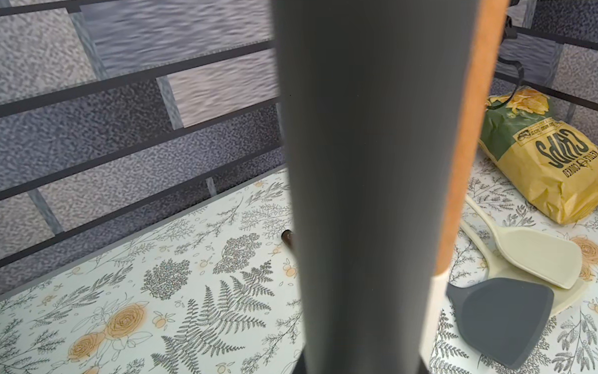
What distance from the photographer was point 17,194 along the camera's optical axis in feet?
1.613

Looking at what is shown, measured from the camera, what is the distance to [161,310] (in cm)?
45.2

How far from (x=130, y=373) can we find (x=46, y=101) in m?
0.313

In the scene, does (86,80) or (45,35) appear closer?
(45,35)

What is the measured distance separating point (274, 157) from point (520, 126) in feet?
1.462

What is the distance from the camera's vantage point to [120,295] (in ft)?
1.564

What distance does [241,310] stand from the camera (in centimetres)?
43.3

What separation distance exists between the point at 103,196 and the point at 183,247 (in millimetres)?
138

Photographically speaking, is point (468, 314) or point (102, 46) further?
point (102, 46)

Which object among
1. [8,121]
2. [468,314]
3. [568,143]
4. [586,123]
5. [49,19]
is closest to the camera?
[468,314]

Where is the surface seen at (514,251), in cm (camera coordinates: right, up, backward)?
(29.4, -8.3, -42.6)

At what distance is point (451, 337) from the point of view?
0.362m

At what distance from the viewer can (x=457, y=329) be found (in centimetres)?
36.8

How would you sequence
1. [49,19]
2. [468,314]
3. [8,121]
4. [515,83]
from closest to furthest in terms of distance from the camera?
[468,314]
[49,19]
[8,121]
[515,83]

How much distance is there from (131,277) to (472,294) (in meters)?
0.437

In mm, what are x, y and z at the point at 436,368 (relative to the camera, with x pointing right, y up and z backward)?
(143, -174, -344)

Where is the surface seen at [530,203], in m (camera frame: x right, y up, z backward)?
(0.366, -0.025, -0.483)

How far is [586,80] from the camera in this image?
0.500 metres

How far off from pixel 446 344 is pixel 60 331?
0.439 m

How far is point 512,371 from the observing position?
0.328 m

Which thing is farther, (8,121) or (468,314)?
(8,121)

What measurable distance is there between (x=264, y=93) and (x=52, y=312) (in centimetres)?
39.6

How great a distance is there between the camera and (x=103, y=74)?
47.3cm
